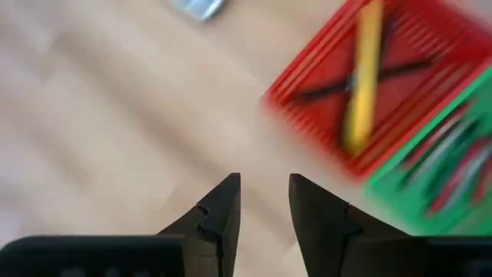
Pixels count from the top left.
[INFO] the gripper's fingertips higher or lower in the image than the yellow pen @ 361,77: lower
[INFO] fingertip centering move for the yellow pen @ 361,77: right 0.100 m, then up 0.029 m
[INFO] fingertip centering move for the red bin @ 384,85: right 0.131 m, then up 0.020 m
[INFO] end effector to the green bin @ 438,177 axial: 0.121 m
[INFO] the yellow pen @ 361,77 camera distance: 0.233 m
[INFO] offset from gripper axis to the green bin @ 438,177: right 0.183 m, then down 0.065 m
